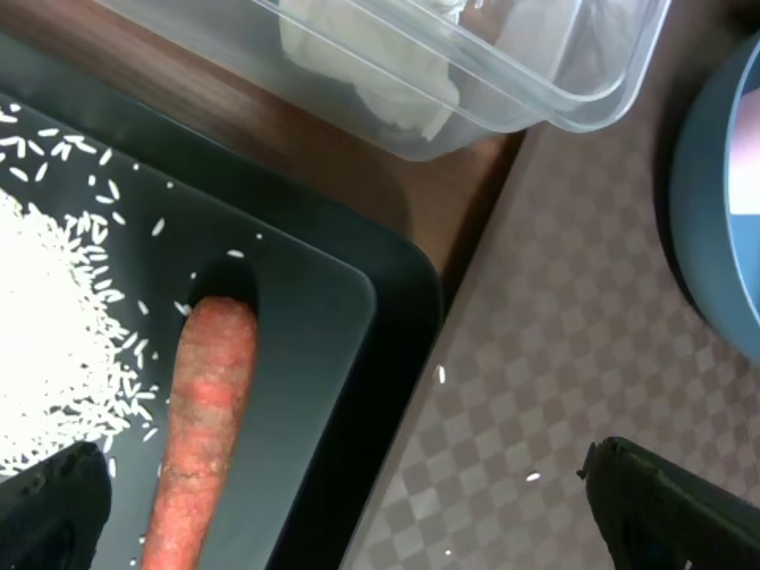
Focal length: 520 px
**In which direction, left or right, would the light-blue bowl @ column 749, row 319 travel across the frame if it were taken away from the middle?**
right

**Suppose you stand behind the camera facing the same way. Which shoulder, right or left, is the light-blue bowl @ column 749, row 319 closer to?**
right

